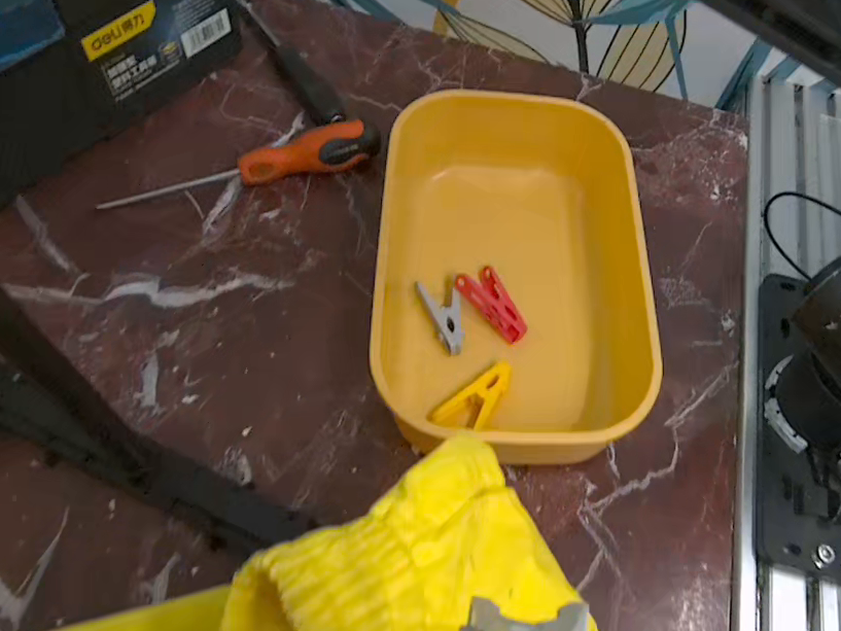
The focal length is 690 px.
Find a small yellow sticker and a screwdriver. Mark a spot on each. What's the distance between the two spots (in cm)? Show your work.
Small yellow sticker: pixel (135, 23), depth ≈ 46.1 cm
Screwdriver: pixel (327, 151), depth ≈ 49.9 cm
Gap in the image plane ≈ 13.9 cm
Depth gap = 49.9 - 46.1 = 3.8 cm
Straight-line distance = √(gap in the image plane² + depth gap²) = √(13.9² + 3.8²) = 14.4 cm
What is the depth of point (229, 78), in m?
0.554
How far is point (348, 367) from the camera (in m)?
0.440
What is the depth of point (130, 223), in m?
0.473
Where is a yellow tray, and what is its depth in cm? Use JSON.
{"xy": [513, 189], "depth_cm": 52.9}
